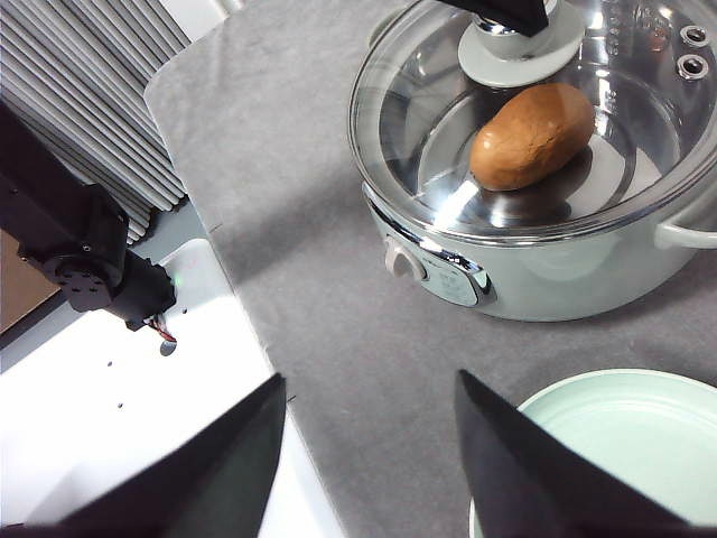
nearest pick (the spot at pixel column 56, row 137, the spot at pixel column 47, row 173) ... The spot at pixel column 47, row 173.
the spot at pixel column 569, row 345 distance to camera ... 37 cm.
larger camera distance the spot at pixel column 369, row 451 or the plate @ column 605, row 447 ... The spot at pixel column 369, row 451.
the potato @ column 531, row 137 vs the spot at pixel column 45, row 48 closest ... The potato @ column 531, row 137.
camera range to the spot at pixel column 402, row 168 ... 39 cm.
the spot at pixel column 355, row 419 distance from viewpoint ... 40 cm.
